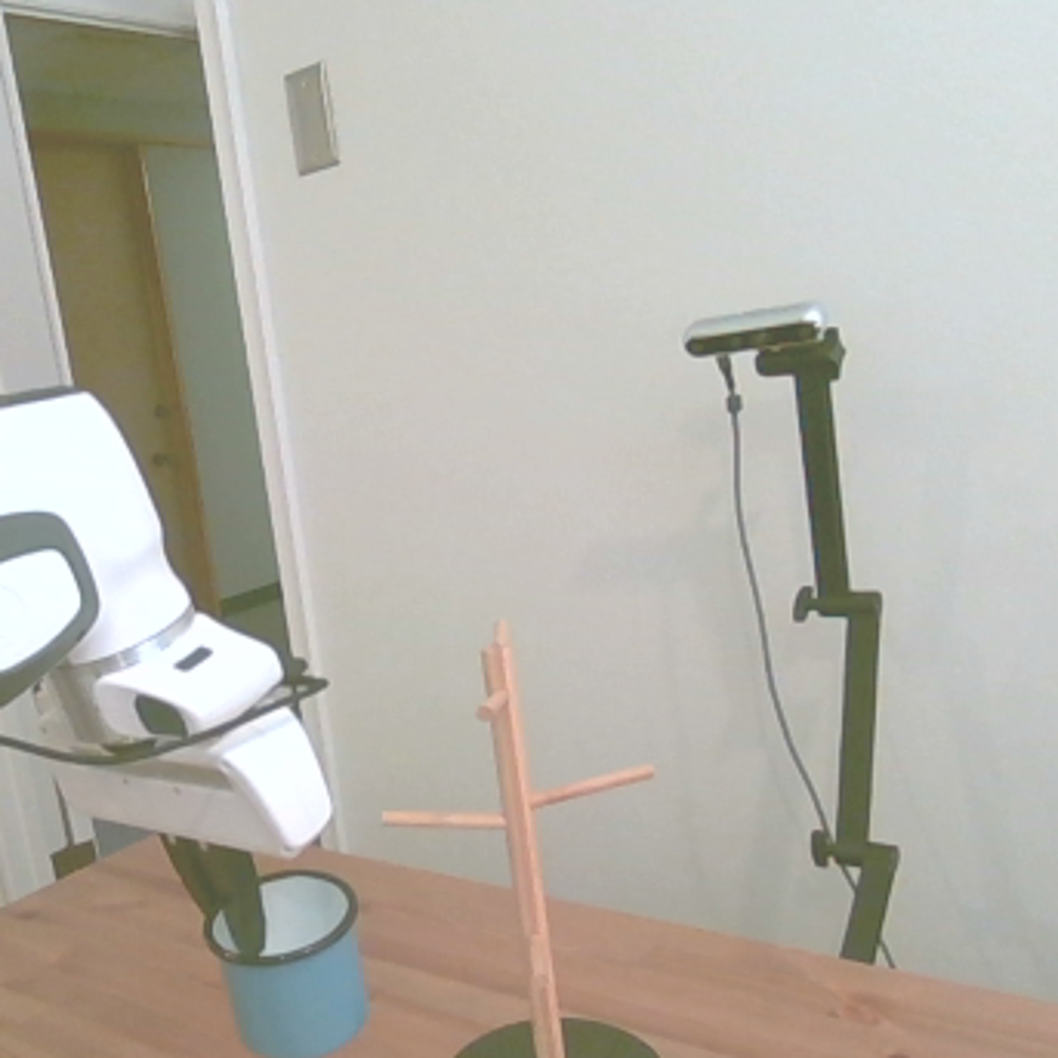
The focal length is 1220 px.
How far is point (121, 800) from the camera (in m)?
0.71
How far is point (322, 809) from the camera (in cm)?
63.8
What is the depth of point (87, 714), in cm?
63.3
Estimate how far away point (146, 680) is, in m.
0.62
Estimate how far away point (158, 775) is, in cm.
67.2
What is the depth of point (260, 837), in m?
0.64
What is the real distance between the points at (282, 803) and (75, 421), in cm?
21.3
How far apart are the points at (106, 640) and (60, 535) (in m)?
0.07
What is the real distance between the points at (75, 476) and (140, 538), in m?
0.05
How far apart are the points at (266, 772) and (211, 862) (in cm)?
10.9
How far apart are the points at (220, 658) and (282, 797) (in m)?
0.08
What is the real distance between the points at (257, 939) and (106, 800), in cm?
12.2
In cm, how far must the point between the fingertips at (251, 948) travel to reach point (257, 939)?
1.4
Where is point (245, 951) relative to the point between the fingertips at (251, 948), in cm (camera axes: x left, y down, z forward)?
0.2, -0.2, -1.7
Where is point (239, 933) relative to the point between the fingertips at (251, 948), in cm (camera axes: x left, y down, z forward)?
0.5, -1.4, -2.4
